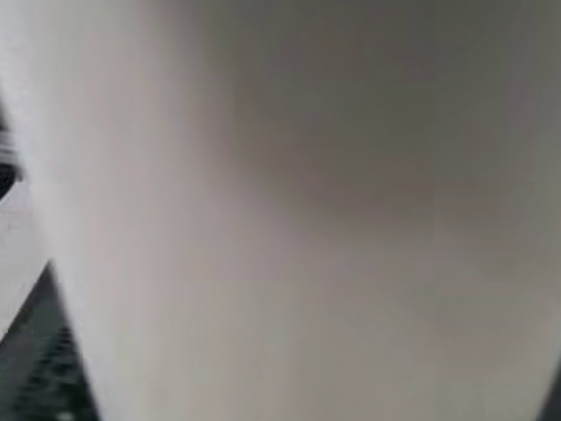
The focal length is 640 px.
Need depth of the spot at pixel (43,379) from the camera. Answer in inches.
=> Depth: 2.5 in.
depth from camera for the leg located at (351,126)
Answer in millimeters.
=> I'd estimate 46 mm.
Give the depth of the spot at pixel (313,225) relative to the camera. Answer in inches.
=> The camera is 2.0 in from the spot at pixel (313,225).
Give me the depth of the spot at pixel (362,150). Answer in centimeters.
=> I'd say 4.7 cm.
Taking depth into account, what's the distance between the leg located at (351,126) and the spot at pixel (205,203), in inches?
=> I'd say 0.5 in.
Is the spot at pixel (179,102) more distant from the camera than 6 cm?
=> no
